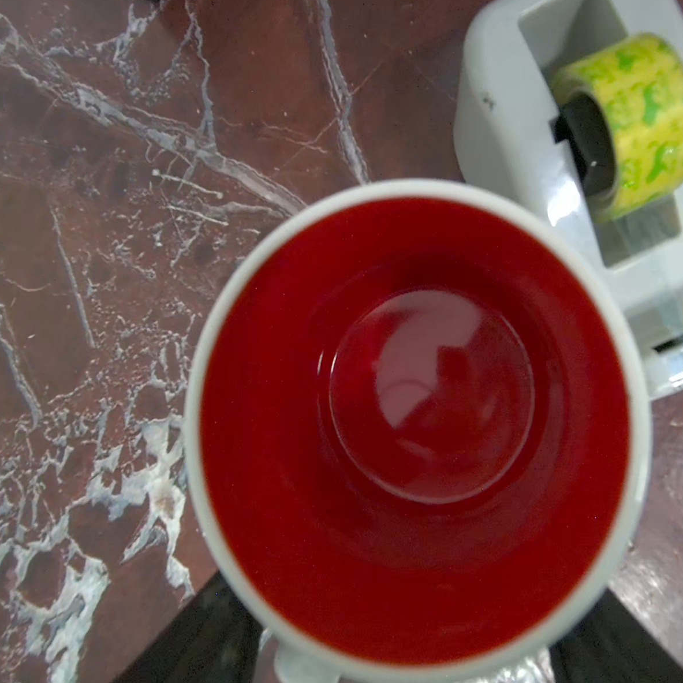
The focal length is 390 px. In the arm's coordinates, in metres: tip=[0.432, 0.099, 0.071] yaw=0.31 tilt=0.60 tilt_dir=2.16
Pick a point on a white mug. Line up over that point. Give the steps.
White mug: at (413, 411)
Where the gripper would land: (428, 492)
Error right in the image ≈ -0.004 m
Error up in the image ≈ 0.030 m
Image right, in the arm's axes = (cos(yaw), sin(yaw)) = (cos(0.31), sin(0.31)) = (0.952, 0.305)
Image up, in the arm's axes = (-sin(yaw), cos(yaw)) = (-0.305, 0.952)
Move = error right · image right + error up · image up = -0.004 · (0.952, 0.305) + 0.030 · (-0.305, 0.952) = (-0.013, 0.027) m
Target = tip + move = (0.432, 0.099) + (-0.013, 0.027) = (0.419, 0.126) m
Length of the move = √((-0.013)² + 0.027²) = 0.030 m
Already lined up (within 0.02 m)? 0.030 ≥ 0.02, so no
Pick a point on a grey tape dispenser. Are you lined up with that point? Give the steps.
Grey tape dispenser: at (503, 111)
Where the gripper would land: (428, 492)
Error right in the image ≈ 0.027 m
Error up in the image ≈ 0.106 m
Image right, in the arm's axes = (cos(yaw), sin(yaw)) = (cos(0.31), sin(0.31)) = (0.952, 0.305)
Image up, in the arm's axes = (-sin(yaw), cos(yaw)) = (-0.305, 0.952)
Move = error right · image right + error up · image up = 0.027 · (0.952, 0.305) + 0.106 · (-0.305, 0.952) = (-0.007, 0.109) m
Target = tip + move = (0.432, 0.099) + (-0.007, 0.109) = (0.425, 0.208) m
Length of the move = √((-0.007)² + 0.109²) = 0.109 m
Lined up (within 0.02 m)? 0.109 ≥ 0.02, so no
